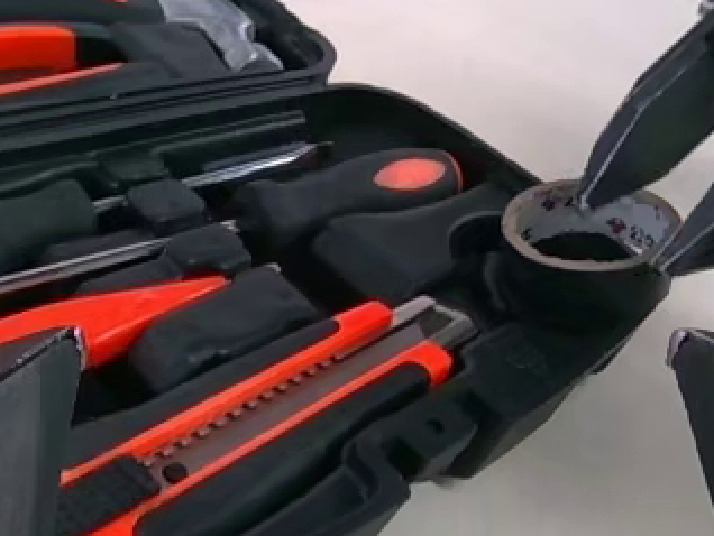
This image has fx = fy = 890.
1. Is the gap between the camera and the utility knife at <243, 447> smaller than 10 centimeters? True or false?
false
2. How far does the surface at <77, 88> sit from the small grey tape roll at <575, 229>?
around 15 centimeters
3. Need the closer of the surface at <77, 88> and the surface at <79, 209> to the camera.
the surface at <79, 209>
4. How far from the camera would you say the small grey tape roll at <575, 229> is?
around 26 centimeters
